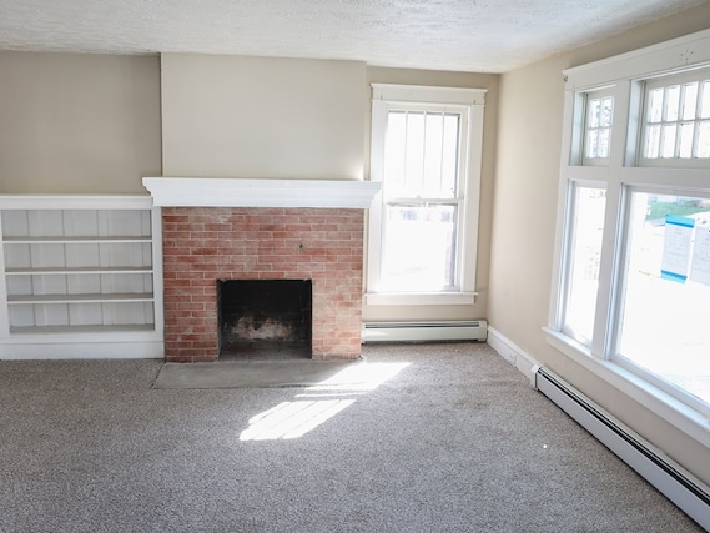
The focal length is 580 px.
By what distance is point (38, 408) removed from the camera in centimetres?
406

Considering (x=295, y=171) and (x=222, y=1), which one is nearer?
(x=222, y=1)

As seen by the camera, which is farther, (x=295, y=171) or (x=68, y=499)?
(x=295, y=171)

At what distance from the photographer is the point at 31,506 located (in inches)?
115

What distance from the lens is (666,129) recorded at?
334 centimetres

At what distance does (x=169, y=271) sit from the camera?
501cm

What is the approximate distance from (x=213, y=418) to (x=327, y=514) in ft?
4.51

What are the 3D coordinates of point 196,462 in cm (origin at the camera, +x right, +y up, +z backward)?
(-93, -115, -339)

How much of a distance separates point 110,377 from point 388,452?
2465 mm

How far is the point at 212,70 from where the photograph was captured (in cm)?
486

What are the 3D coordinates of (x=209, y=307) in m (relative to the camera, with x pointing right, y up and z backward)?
(-1.28, -0.36, -5.07)

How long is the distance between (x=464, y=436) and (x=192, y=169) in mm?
3077

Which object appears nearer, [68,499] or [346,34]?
[68,499]

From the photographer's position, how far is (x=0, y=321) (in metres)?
4.97

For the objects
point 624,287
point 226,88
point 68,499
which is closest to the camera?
point 68,499

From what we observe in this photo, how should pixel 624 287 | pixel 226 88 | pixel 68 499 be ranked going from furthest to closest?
pixel 226 88 > pixel 624 287 > pixel 68 499

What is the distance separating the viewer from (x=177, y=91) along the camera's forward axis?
15.9 feet

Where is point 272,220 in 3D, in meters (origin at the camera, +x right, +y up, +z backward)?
(-0.71, 0.40, -5.02)

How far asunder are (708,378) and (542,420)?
1.23 meters

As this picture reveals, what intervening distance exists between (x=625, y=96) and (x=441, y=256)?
255cm

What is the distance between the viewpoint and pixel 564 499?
3.10 metres

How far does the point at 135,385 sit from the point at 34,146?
231 centimetres

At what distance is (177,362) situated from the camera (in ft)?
16.7
